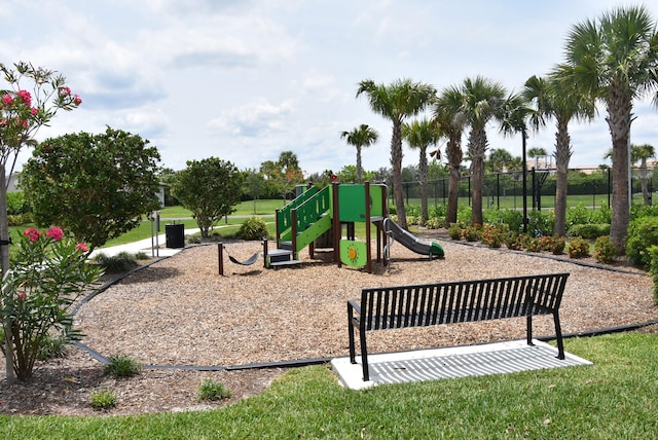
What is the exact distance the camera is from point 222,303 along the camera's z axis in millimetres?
8328

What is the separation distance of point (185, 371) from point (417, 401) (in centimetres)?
237

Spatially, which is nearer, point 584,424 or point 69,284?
point 584,424

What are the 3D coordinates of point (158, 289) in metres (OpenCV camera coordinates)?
(-3.15, 1.29, 9.73)

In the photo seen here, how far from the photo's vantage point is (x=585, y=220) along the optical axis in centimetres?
1747

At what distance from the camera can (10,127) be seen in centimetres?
483

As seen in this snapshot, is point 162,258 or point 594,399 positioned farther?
point 162,258

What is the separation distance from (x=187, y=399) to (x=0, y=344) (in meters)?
1.96

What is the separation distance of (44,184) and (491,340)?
9.68 m

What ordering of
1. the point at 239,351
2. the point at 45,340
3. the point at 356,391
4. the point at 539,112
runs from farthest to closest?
1. the point at 539,112
2. the point at 239,351
3. the point at 45,340
4. the point at 356,391

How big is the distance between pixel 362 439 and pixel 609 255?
9711 millimetres

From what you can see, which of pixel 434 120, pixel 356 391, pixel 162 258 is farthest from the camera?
pixel 434 120

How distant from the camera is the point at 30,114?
195 inches

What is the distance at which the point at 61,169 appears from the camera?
11.2m

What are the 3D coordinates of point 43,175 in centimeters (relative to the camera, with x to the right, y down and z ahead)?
(-613, -96, 1127)

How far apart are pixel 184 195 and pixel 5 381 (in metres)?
15.3

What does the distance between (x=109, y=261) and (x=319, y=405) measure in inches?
386

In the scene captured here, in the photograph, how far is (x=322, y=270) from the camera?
1136cm

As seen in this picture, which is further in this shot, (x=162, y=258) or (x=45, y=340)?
(x=162, y=258)

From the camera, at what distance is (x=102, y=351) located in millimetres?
5918

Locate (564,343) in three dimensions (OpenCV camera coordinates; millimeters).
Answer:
(2508, 1317, 5578)

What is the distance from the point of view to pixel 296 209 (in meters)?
12.3

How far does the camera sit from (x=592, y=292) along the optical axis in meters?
8.41
